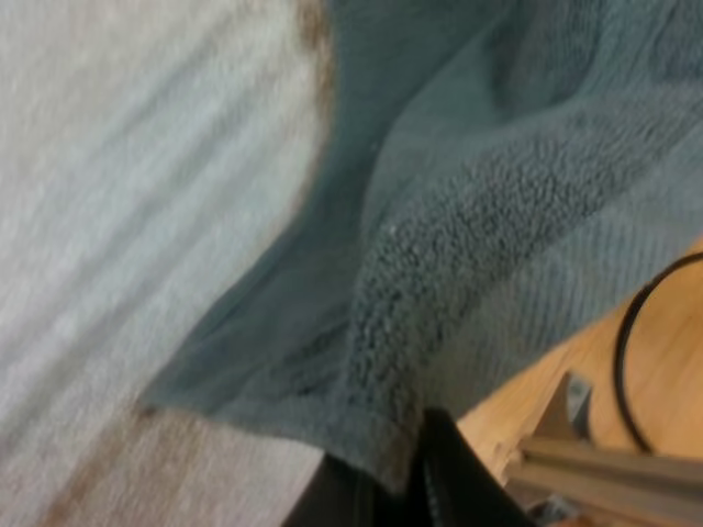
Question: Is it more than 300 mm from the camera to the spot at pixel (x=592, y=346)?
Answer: Yes

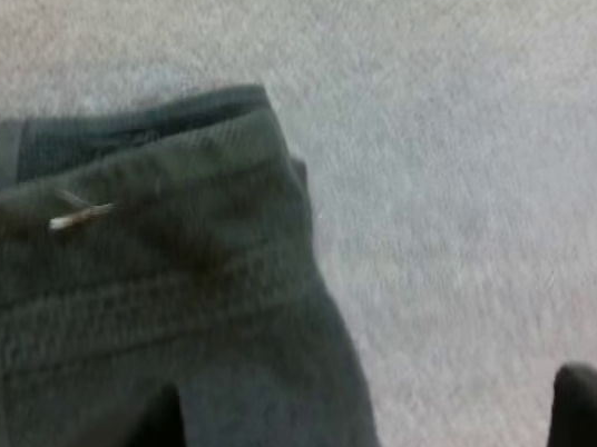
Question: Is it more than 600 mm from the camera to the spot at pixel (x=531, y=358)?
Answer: No

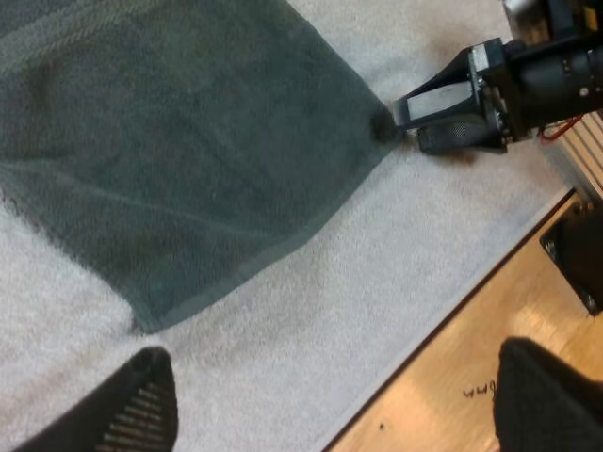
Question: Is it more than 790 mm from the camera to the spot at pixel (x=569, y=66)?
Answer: No

